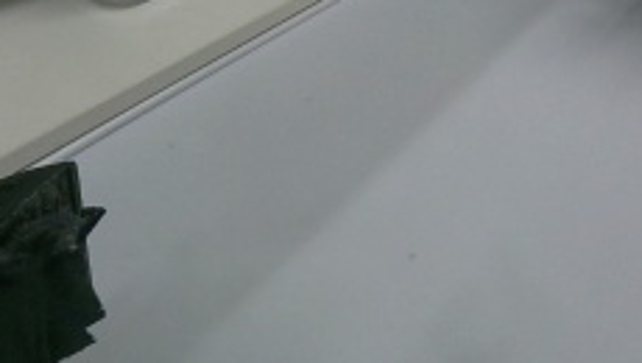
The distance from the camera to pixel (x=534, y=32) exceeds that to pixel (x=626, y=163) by 6.6 cm.
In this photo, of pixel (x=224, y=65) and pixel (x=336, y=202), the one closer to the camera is pixel (x=336, y=202).
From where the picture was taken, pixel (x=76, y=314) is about 8.2 cm away.
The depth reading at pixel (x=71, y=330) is 8.2 cm.
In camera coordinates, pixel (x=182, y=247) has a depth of 19.3 cm.
